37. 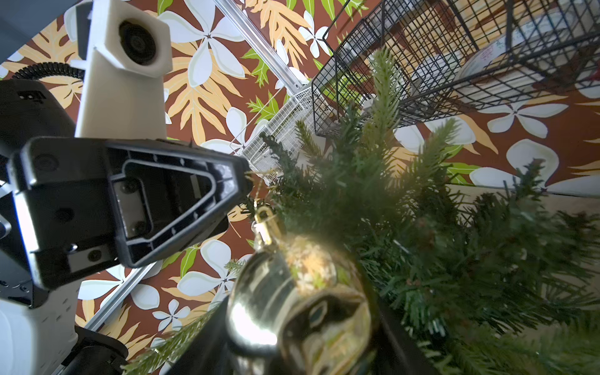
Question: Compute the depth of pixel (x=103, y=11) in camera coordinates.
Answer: 10.8 cm

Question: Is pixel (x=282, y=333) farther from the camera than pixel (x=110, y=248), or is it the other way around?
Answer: pixel (x=110, y=248)

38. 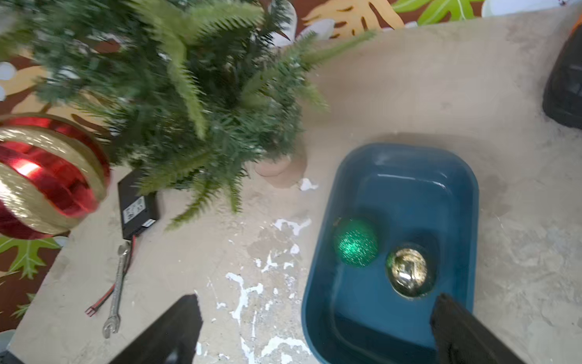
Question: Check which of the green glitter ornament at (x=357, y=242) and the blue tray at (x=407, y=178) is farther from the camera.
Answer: the blue tray

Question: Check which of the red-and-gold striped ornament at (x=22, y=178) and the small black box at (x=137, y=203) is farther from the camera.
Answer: the small black box

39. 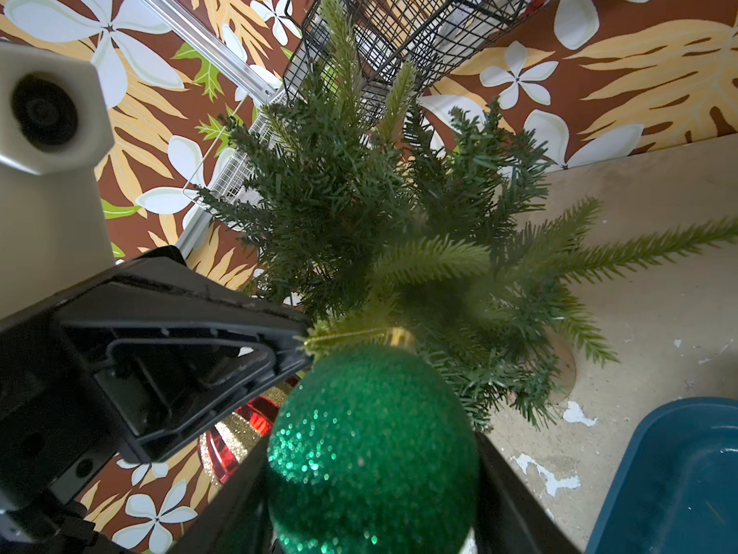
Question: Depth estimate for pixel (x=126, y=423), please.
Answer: 11.2 cm

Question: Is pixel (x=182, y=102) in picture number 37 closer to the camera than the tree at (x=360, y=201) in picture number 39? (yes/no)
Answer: no

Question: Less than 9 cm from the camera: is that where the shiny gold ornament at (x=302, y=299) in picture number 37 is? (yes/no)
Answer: yes

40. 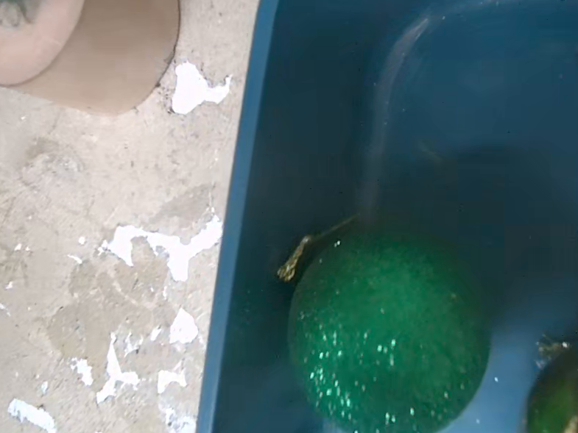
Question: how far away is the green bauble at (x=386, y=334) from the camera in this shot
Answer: 12.2 cm

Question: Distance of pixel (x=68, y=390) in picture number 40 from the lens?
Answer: 24.7 cm

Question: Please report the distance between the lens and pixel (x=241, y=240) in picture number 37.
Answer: 70.6 cm

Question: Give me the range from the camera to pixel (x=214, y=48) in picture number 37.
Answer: 63.2 cm

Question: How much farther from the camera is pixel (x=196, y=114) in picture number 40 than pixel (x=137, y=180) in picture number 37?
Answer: 10.9 cm

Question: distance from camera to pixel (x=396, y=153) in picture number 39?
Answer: 16.4 cm

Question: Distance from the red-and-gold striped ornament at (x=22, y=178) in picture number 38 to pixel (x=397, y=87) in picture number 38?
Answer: 46.1 cm

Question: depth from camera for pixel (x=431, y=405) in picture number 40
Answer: 12.2 cm

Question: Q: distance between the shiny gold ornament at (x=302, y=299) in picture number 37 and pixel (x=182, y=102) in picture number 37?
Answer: 70.3 cm

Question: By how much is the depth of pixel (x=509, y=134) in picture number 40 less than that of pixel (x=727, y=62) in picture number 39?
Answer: 14.2 cm

